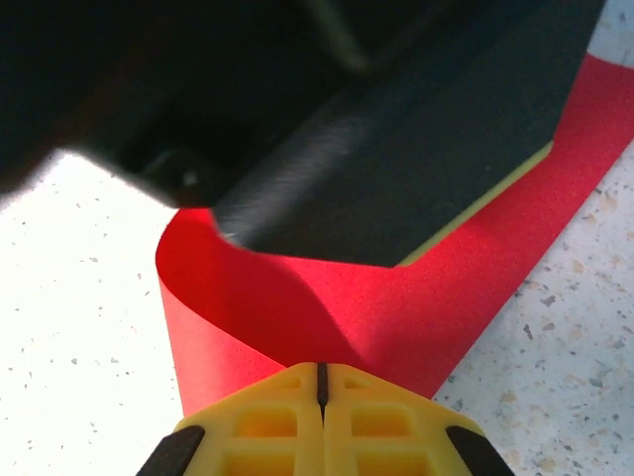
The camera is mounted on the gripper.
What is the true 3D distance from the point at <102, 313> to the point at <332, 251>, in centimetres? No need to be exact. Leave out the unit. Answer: 12
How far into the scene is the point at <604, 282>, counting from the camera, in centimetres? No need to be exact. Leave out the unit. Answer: 10
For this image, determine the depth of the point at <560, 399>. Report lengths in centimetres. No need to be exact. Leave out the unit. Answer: 10
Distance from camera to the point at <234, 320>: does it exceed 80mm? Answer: Yes.
